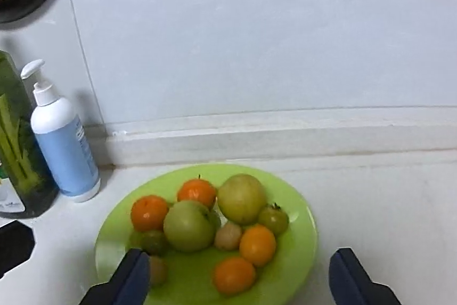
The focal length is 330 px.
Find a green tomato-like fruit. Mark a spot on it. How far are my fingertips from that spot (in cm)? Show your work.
Where the fingertips would meet: pixel (242, 253), depth ≈ 12.9 cm
Green tomato-like fruit: pixel (188, 224), depth ≈ 29.3 cm
Forward = object depth - fingertip depth = 29.3 - 12.9 = 16.4 cm
Right of the fingertips ≈ -4.7 cm
Down from the fingertips ≈ 1.9 cm
Straight-line distance = √(forward² + right² + down²) = √(16.4² + (-4.7)² + 1.9²) = 17.2 cm
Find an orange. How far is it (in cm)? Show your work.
Pixel: (233, 274)
Edge pixels: (213, 283), (254, 268)
Apparent span = √((254 - 213)² + (283 - 268)²) = 44 px
Physical span ≈ 3.7 cm
Distance = focal length · physical span / apparent span = 330 · 3.7 / 44 = 27.8 cm
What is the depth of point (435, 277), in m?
0.260
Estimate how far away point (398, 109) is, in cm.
40.3
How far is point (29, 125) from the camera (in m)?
0.348
